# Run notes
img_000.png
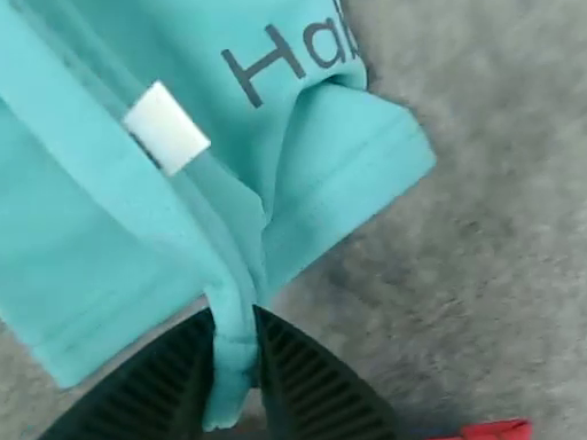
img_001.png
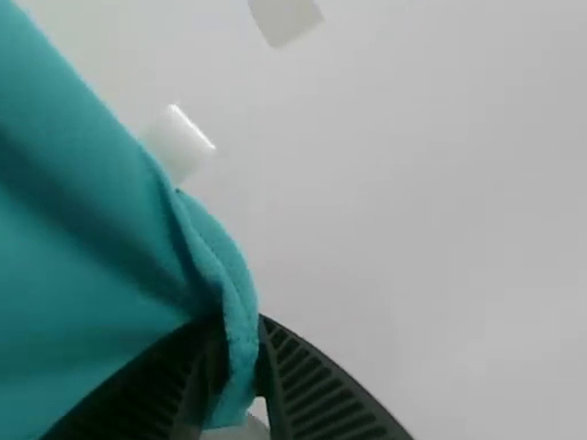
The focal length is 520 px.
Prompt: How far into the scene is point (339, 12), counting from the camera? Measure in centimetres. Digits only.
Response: 48.7

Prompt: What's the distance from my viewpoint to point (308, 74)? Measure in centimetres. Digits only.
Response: 49.7

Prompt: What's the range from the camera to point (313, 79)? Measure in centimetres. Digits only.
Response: 49.7

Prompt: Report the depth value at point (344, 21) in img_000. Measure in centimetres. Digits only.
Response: 16.8

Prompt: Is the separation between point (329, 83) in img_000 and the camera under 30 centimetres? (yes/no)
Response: Yes

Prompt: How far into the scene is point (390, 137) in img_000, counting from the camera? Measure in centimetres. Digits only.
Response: 16.9

